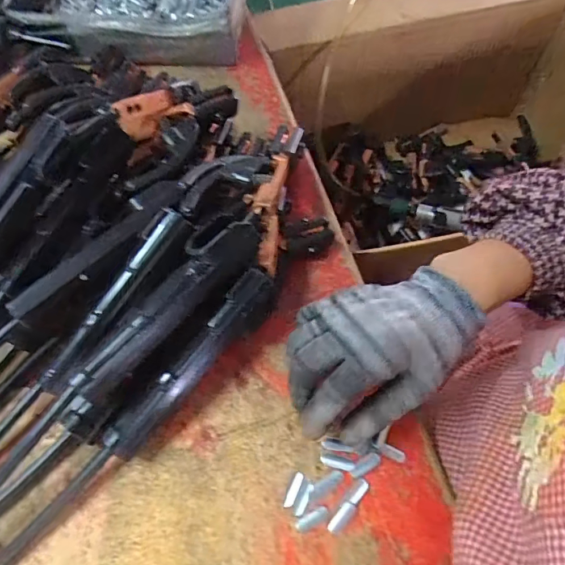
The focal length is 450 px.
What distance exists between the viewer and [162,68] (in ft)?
1.660

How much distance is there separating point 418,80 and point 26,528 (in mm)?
773

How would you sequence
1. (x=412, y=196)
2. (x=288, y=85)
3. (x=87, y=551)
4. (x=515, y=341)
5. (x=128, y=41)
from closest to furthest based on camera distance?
1. (x=87, y=551)
2. (x=515, y=341)
3. (x=128, y=41)
4. (x=288, y=85)
5. (x=412, y=196)

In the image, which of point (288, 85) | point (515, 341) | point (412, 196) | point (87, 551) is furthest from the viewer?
point (412, 196)

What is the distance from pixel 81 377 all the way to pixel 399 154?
2.256 ft

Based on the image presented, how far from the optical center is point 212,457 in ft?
1.042

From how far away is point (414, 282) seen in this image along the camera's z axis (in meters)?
0.312

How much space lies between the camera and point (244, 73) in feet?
1.630

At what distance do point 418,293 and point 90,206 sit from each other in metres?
0.262

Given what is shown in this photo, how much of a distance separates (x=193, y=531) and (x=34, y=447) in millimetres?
131

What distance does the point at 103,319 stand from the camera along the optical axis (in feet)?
1.097

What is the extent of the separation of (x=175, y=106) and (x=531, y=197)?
11.47 inches

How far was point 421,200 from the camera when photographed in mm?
763

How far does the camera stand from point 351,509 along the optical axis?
0.985ft

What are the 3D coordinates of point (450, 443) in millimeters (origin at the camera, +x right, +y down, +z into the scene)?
(123, 118, 336)

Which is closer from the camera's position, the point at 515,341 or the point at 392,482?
the point at 392,482

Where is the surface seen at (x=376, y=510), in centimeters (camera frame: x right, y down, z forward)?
(6.2, 15.0, 30.3)

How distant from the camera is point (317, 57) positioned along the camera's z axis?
25.75 inches

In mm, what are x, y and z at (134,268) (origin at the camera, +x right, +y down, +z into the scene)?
(-109, -11, 329)

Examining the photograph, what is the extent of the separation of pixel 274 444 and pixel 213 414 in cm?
4.9

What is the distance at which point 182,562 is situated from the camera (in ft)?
0.952

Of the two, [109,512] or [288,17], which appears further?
[288,17]

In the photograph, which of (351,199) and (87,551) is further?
(351,199)
